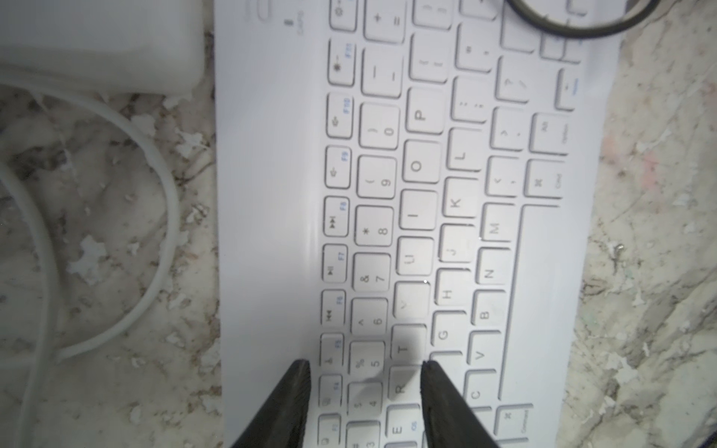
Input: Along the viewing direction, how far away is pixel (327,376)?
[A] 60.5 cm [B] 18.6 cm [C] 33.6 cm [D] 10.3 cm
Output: [D]
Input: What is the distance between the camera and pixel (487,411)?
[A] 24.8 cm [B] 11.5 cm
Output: [B]
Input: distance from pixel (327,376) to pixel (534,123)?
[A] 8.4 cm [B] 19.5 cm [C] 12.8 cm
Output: [C]
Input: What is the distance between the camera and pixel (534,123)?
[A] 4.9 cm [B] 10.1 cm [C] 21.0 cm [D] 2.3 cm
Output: [B]
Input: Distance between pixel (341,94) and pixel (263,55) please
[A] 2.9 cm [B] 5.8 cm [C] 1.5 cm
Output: [A]
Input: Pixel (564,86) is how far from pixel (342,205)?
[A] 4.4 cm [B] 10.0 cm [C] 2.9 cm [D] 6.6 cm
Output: [B]
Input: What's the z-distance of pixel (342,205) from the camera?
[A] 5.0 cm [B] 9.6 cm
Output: [B]
